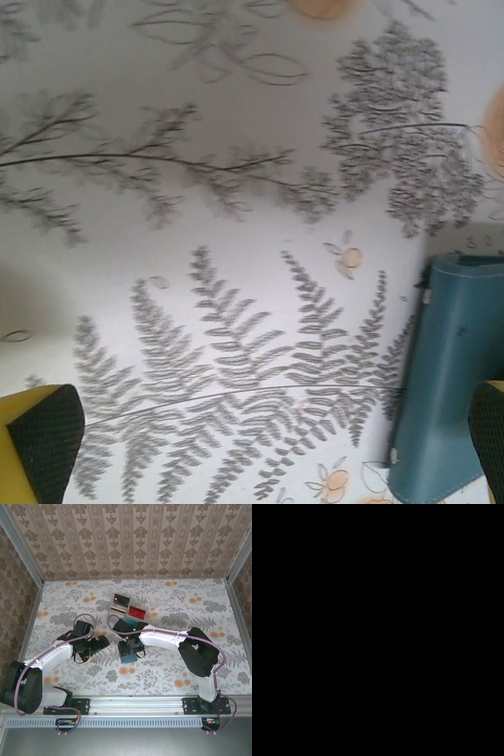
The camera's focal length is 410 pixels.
the card holder at column 473, row 358 side relative to gripper (left/right) ... Right.
the card holder at column 473, row 358 camera depth ... 0.156 m.
